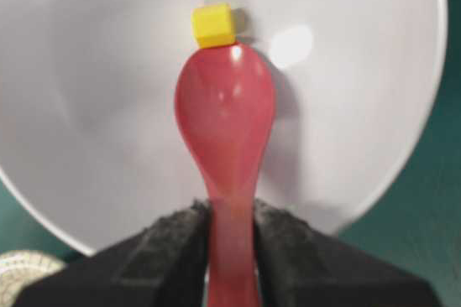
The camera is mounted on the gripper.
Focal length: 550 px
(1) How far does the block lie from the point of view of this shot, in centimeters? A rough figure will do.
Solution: 20
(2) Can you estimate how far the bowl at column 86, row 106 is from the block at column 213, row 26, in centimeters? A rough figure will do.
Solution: 6
